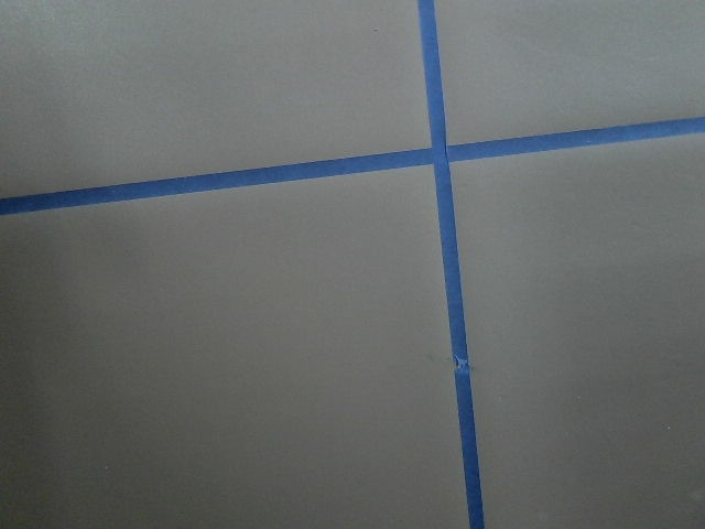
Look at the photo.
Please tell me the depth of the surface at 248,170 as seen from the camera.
32.1 centimetres

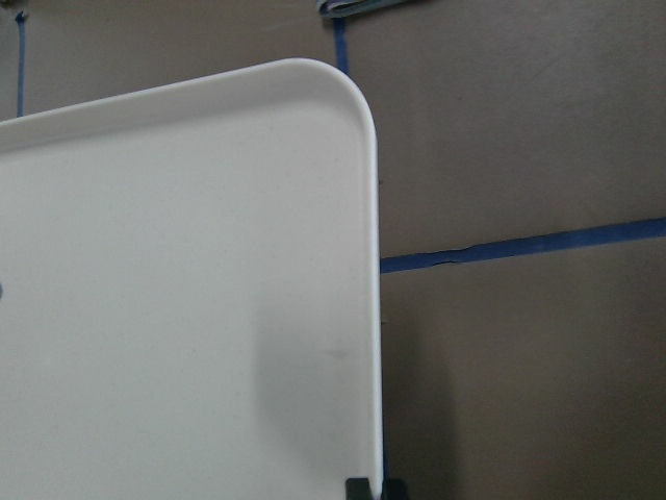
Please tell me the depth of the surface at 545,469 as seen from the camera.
27.0 centimetres

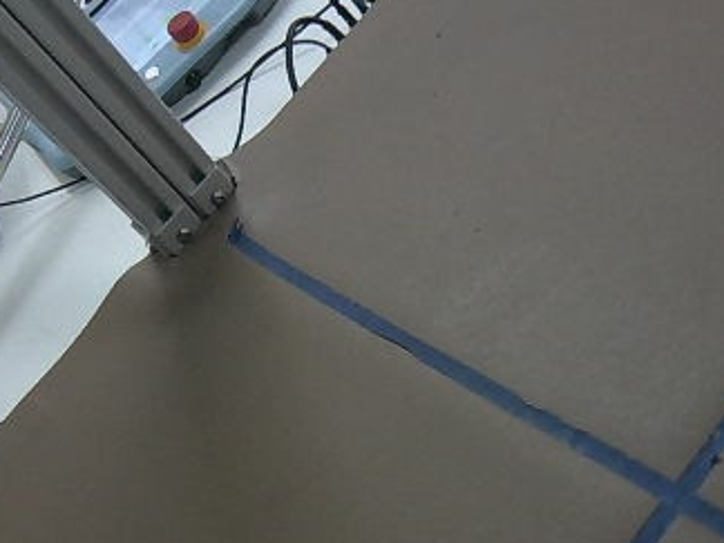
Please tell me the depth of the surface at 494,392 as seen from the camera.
49.9 centimetres

